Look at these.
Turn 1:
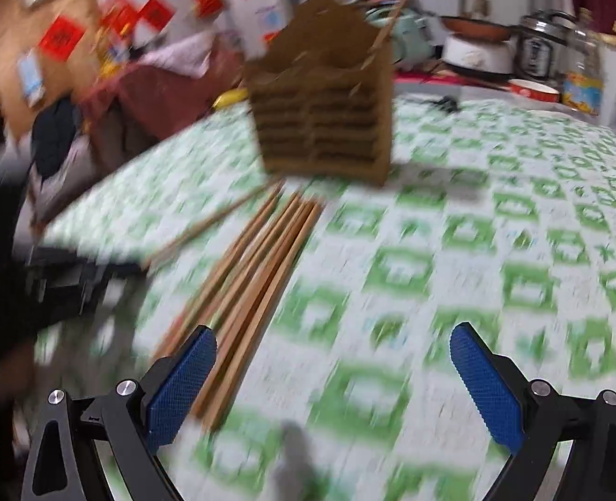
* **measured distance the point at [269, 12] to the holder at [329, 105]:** 246.9 cm
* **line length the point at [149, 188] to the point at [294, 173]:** 23.0 cm
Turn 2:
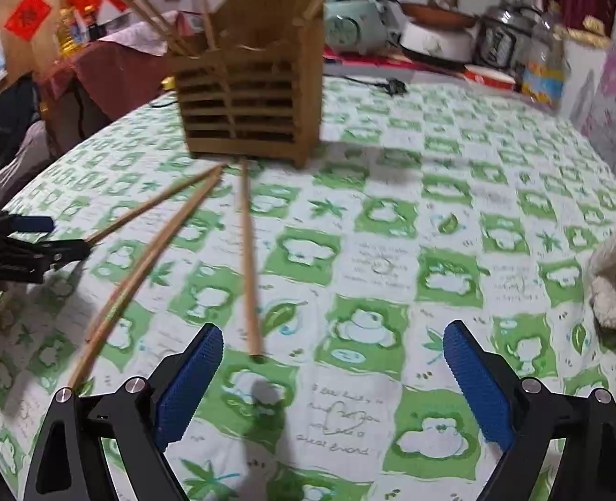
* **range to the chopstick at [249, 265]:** 18.1 cm
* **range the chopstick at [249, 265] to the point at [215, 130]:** 17.2 cm
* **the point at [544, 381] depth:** 10.4 cm
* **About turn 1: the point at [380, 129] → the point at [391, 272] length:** 13.1 cm
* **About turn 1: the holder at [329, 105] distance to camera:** 23.8 cm
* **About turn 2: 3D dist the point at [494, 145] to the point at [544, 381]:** 29.4 cm
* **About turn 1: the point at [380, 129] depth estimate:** 23.4 cm
